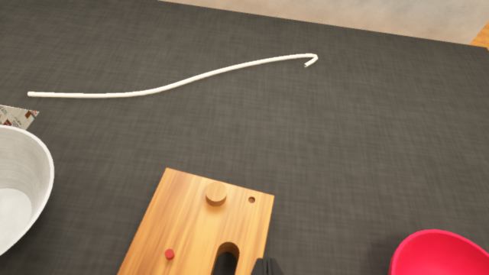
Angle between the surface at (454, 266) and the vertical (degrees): 49
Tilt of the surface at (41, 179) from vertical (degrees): 34
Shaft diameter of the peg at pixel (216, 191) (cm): 2.1
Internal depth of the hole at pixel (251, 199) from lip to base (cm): 0.5
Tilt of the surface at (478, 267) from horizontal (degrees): 61
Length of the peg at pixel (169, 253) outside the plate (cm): 0.8
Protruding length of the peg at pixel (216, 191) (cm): 1.3
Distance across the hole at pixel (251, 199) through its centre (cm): 0.7
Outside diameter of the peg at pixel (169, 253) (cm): 0.8
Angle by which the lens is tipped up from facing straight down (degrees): 37
